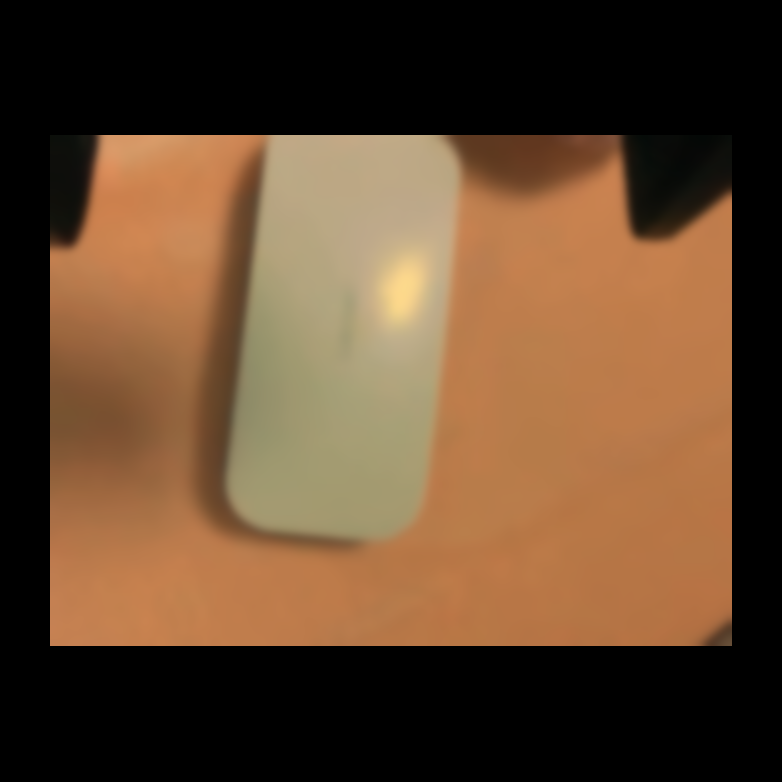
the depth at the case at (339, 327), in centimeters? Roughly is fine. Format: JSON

{"value_cm": 26}

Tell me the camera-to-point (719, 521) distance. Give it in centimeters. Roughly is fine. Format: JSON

{"value_cm": 31}

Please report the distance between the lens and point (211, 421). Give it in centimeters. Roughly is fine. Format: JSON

{"value_cm": 27}

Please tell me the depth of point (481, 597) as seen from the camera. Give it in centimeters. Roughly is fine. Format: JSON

{"value_cm": 29}

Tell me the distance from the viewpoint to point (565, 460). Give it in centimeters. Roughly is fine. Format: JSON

{"value_cm": 29}

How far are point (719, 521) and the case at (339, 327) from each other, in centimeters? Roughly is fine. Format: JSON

{"value_cm": 15}

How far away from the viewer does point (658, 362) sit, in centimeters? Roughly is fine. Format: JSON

{"value_cm": 30}

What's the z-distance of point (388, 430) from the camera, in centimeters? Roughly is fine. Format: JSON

{"value_cm": 26}

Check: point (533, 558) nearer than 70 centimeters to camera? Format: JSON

{"value": true}

